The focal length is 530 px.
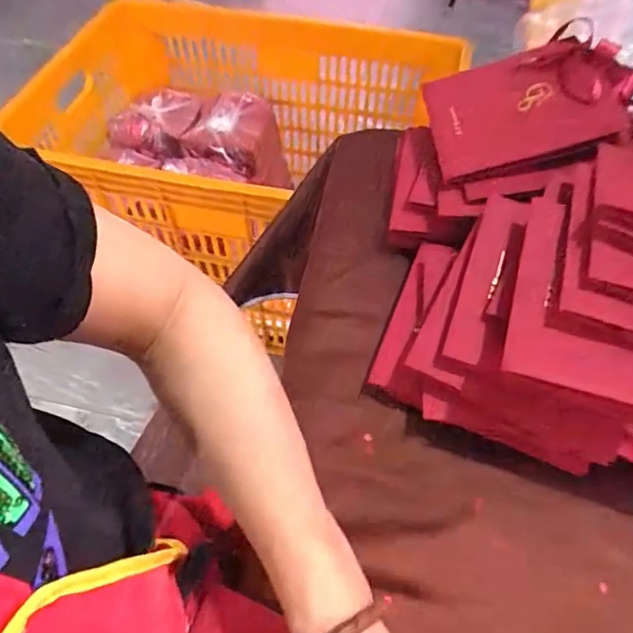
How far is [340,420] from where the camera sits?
37.0 cm

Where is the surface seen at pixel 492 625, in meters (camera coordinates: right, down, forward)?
(0.101, 0.177, 0.298)

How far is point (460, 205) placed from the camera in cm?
41.9

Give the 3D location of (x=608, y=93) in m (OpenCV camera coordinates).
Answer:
(0.231, -0.177, 0.415)

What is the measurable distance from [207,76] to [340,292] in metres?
0.953

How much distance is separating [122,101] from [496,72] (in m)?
0.878

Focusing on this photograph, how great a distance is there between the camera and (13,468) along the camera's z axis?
0.162m

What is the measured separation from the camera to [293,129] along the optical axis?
3.805 feet

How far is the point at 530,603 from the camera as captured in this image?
0.305 m

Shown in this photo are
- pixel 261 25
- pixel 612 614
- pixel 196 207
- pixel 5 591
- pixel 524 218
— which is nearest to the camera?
pixel 5 591

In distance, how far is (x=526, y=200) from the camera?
0.396 metres

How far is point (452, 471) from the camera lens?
34.7 cm

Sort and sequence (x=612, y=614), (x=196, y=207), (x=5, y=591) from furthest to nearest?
(x=196, y=207) > (x=612, y=614) > (x=5, y=591)

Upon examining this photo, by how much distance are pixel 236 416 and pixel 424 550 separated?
5.86 inches

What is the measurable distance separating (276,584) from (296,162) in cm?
109.8

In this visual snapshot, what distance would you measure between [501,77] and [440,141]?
82 millimetres

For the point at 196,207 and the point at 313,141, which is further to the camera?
the point at 313,141

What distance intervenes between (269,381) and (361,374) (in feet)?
0.371

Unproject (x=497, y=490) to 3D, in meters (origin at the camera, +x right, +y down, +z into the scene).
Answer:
(0.118, 0.113, 0.341)

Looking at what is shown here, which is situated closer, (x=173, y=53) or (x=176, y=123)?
(x=176, y=123)

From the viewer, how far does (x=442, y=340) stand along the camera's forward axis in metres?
0.351

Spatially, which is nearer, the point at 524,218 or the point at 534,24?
the point at 524,218

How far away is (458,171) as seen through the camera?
0.425 m
